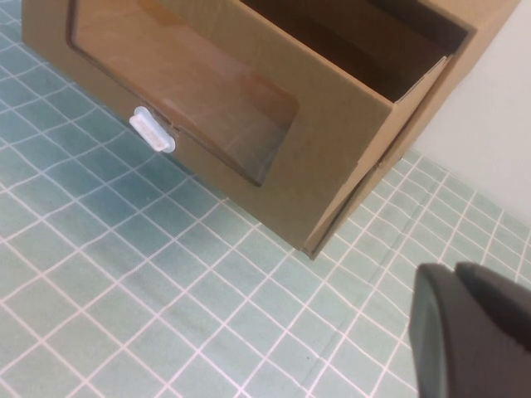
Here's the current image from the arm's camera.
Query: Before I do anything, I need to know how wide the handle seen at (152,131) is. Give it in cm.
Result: 1.5 cm
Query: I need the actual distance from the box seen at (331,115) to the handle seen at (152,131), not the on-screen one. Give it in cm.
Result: 13.4 cm
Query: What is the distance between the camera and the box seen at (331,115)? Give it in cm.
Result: 28.0 cm
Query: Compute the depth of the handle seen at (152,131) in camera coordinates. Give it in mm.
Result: 349 mm
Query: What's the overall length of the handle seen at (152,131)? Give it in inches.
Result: 1.5 in
